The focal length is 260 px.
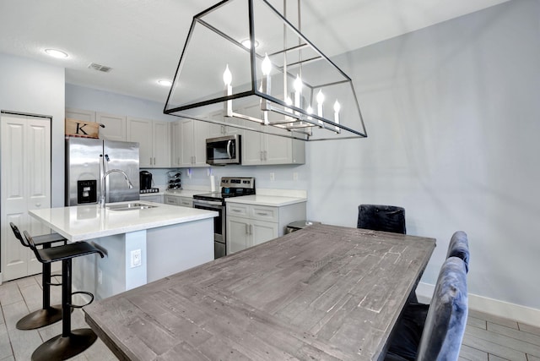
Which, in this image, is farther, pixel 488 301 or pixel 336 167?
pixel 336 167

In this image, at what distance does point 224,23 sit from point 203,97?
2.58 m

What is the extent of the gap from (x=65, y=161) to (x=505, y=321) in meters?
5.17

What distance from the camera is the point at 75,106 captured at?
4.09 metres

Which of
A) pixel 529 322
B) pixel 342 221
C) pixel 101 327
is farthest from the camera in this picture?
pixel 342 221

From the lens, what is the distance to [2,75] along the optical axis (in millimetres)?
3061

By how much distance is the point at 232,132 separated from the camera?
4156 mm

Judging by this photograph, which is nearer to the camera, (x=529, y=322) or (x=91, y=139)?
(x=529, y=322)

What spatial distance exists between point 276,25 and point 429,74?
5.29ft

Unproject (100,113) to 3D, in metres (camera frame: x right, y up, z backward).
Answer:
(-2.75, 1.08, -4.21)

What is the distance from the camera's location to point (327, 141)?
11.0 feet

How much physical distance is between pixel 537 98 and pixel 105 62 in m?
4.54

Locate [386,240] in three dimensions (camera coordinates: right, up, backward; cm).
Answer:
(85, -44, -191)

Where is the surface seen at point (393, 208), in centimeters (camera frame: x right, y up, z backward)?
(112, -25, -236)

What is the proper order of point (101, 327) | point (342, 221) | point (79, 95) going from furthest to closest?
point (79, 95)
point (342, 221)
point (101, 327)

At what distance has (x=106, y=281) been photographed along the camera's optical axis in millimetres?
2117

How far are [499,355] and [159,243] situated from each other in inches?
103

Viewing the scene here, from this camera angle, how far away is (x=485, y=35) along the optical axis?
2334 mm

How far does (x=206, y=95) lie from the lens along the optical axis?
15.9 feet

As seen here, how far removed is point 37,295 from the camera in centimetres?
273

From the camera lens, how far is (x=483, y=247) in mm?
2357

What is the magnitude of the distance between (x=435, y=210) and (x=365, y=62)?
5.87 feet

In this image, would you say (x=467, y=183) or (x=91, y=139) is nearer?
(x=467, y=183)
